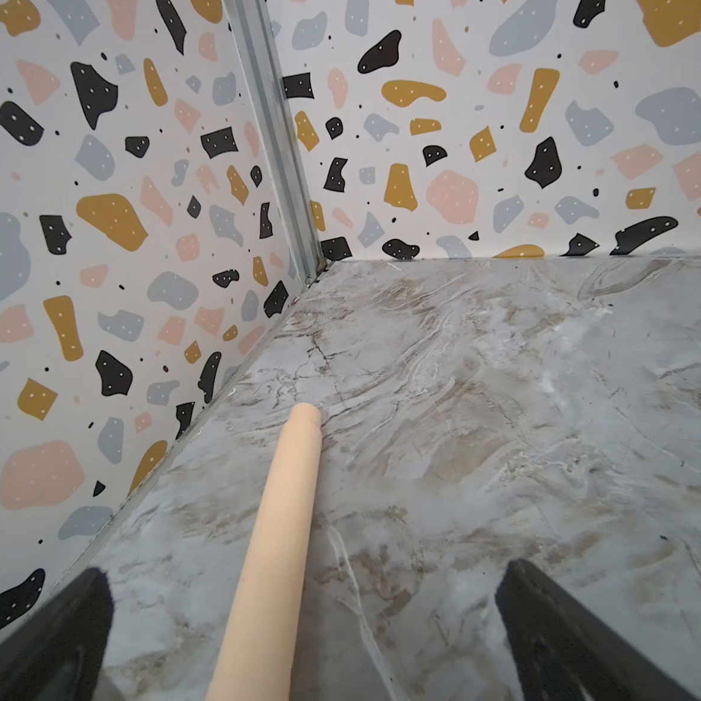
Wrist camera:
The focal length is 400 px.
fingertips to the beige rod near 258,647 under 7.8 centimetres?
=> no
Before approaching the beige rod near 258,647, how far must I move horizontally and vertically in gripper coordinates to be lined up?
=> left: 2.0 centimetres, down: 10.6 centimetres
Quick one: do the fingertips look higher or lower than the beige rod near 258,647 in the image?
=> higher
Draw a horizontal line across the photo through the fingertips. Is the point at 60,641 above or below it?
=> below
